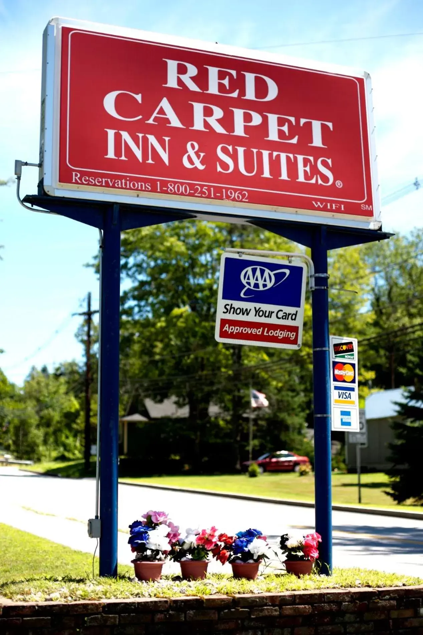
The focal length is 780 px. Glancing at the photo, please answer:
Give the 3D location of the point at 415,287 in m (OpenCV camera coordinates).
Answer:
(18.95, -2.78, 72.31)

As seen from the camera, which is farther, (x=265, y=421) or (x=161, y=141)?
(x=265, y=421)

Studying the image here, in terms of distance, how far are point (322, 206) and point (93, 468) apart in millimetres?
44651

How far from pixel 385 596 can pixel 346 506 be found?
17.0m

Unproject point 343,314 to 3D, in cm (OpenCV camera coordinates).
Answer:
(850, -18, 5006)

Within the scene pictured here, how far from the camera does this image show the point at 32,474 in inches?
1981

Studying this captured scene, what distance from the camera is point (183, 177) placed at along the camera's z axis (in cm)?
789

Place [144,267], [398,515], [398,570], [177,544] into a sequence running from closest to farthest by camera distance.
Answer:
[177,544] < [398,570] < [398,515] < [144,267]

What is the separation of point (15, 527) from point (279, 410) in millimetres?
34492

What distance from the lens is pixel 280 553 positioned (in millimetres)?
12062

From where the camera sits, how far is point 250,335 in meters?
7.82

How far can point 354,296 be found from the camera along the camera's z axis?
166ft

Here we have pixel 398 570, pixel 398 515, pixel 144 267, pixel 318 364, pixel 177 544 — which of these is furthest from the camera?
pixel 144 267

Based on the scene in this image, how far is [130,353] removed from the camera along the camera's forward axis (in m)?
48.8

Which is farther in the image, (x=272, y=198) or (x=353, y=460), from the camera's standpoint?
(x=353, y=460)

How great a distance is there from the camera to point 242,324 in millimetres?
7797

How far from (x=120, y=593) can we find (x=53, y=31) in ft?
17.1

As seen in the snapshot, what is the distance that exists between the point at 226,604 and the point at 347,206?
15.2 feet

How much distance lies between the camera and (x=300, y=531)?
629 inches

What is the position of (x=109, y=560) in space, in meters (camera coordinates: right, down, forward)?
(-0.90, 2.15, 6.90)

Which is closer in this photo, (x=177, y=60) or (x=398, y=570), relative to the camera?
(x=177, y=60)

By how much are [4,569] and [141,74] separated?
6636 millimetres

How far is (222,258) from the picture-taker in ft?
25.6
